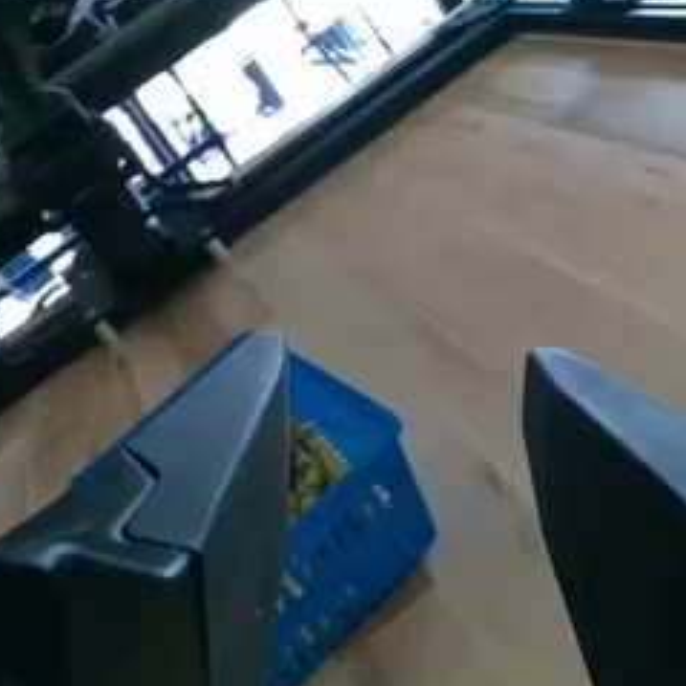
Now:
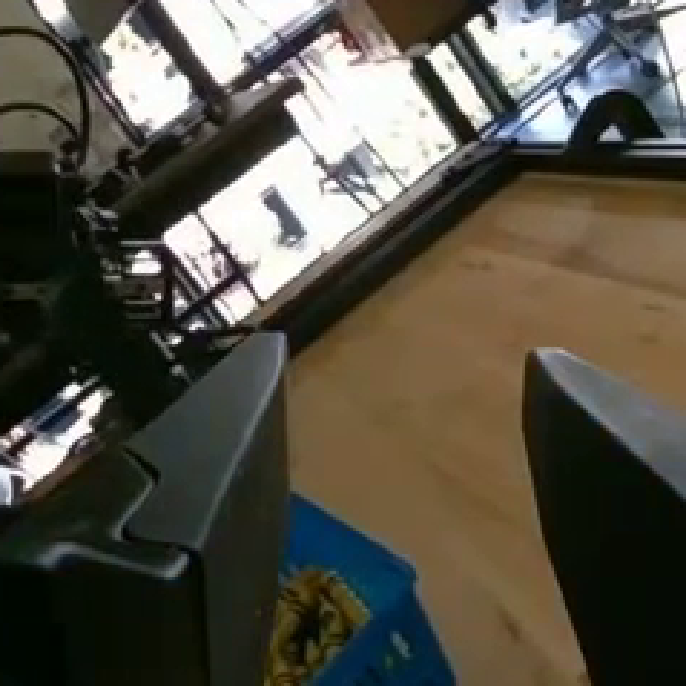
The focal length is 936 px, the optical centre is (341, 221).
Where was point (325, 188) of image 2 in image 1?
[307, 56]
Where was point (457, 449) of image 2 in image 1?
[442, 306]
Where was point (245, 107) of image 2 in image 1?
out of view
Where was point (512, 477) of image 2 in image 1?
[499, 335]
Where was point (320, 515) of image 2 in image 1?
[300, 364]
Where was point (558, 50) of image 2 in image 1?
out of view
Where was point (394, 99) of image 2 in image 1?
out of view
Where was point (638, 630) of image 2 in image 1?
on the gripper
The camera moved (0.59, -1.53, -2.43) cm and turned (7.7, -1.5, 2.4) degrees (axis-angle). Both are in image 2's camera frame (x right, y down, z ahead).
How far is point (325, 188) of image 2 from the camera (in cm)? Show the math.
Same point in image 1: (307, 56)
Lens distortion: small
Without the rotation = (307, 56) rotated by (-7.7, 1.5, -2.4) degrees = (328, 185)
Parallax in x = 328 − 325 = 3 px, too small to triangulate
Depth by eye ≈ 313.0 cm
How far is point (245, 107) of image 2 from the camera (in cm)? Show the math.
Same point in image 1: out of view, so can't triangulate
Depth by eye ≈ 122.5 cm
